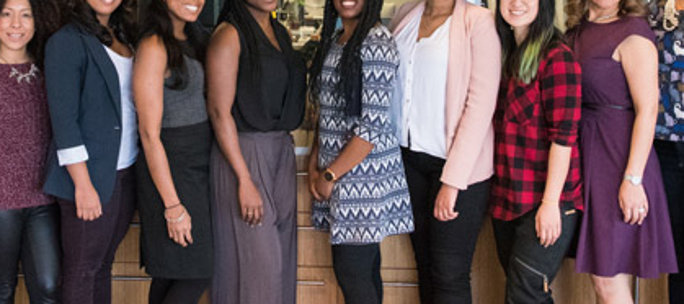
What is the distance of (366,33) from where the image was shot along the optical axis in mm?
3404

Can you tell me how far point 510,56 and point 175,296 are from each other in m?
1.37

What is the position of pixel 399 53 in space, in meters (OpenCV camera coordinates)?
(0.19, -0.33, 3.49)

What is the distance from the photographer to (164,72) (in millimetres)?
3282

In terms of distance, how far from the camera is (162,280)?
3.57 meters

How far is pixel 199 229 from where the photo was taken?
3421mm

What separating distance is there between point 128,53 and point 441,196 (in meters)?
1.14

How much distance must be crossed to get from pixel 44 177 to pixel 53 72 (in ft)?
1.27

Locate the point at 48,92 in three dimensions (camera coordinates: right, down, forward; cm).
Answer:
(-92, -19, 323)

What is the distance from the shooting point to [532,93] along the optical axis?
11.2 feet

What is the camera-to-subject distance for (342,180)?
11.3 feet

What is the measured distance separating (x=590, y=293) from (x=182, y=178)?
1.70 meters

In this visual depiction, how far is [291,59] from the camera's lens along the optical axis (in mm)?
3440

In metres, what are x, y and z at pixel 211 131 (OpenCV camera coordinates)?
(-0.43, -0.07, 3.45)

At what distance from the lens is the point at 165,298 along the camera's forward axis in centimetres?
353

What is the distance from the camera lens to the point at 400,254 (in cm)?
399

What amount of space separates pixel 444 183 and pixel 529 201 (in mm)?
278

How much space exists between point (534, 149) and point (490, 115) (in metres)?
0.18
